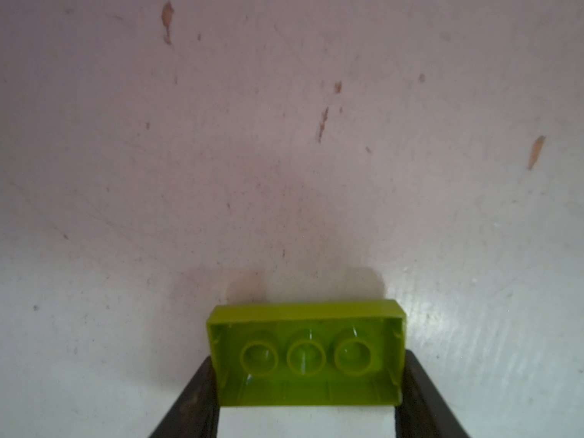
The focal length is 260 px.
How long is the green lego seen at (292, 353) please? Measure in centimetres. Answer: 6.2 centimetres
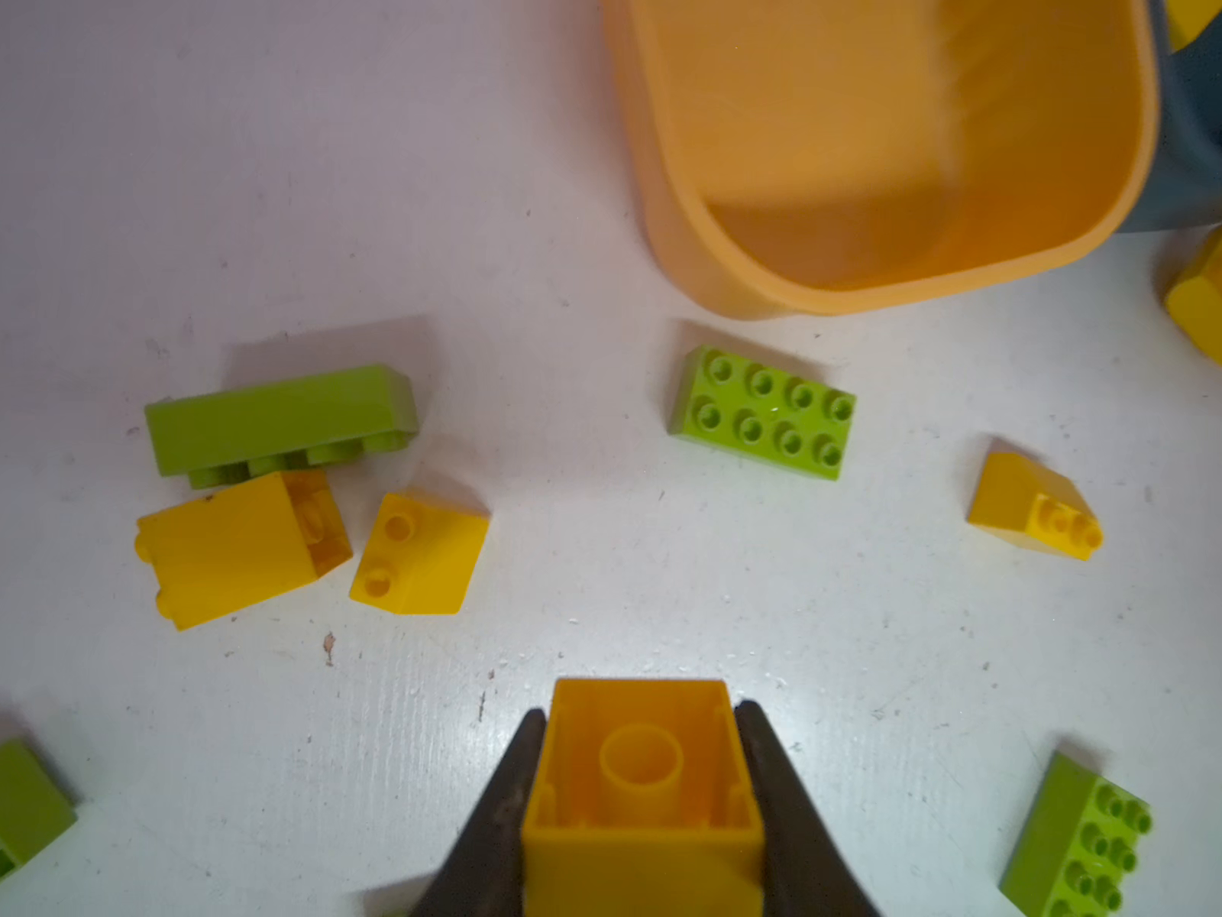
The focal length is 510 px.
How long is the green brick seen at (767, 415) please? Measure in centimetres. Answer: 6.6 centimetres
